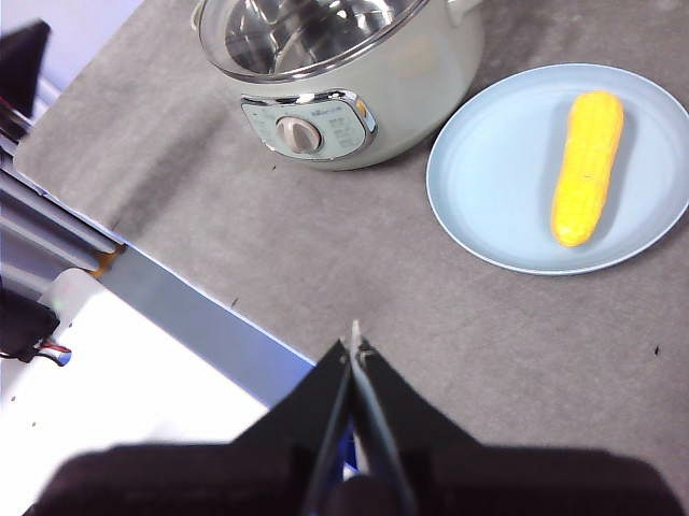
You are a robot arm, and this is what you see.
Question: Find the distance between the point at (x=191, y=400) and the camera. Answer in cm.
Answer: 43.8 cm, roughly.

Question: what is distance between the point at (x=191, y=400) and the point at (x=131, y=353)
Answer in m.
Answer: Around 0.093 m.

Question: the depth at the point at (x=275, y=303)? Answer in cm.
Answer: Looks like 44.5 cm.

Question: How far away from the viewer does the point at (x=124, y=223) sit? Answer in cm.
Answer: It's 57.2 cm away.

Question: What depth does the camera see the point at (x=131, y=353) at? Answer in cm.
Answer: Approximately 48.4 cm.

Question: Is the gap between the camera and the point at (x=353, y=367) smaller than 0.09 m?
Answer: No

